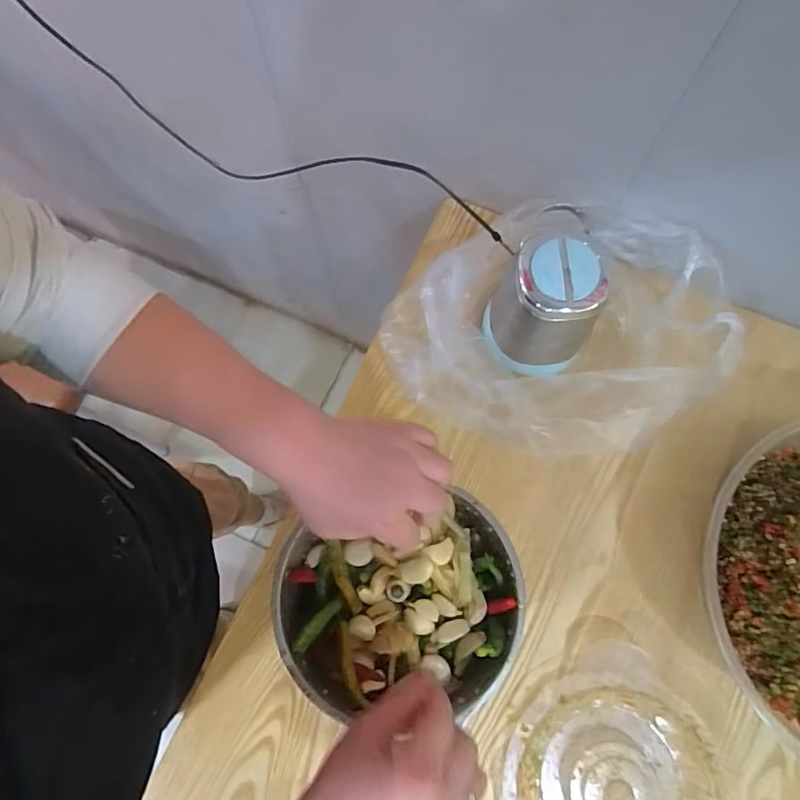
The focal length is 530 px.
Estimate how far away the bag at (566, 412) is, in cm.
53.6
